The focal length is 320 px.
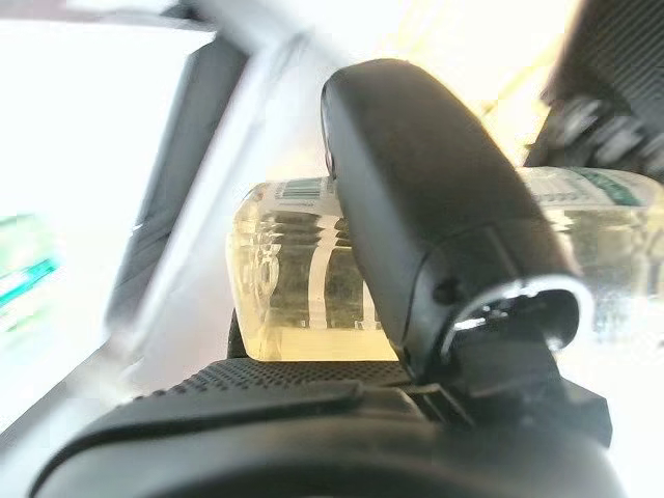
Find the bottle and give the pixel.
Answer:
[291, 281]

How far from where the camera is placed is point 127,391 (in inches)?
28.42
